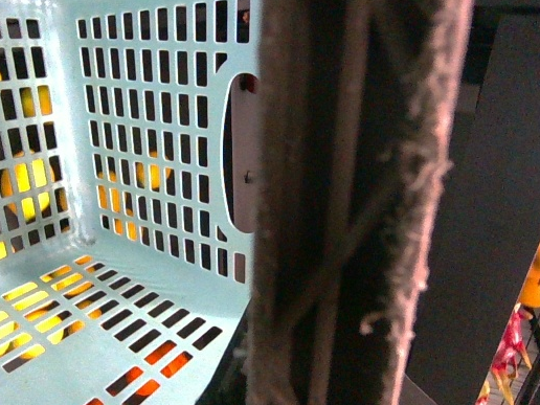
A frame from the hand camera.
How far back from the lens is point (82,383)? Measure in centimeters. 25 centimeters
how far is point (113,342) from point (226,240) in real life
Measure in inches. 4 inches
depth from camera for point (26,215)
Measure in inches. 12 inches
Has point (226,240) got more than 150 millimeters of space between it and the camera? Yes
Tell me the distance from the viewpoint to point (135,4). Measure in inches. 11 inches
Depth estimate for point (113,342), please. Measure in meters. 0.27 meters
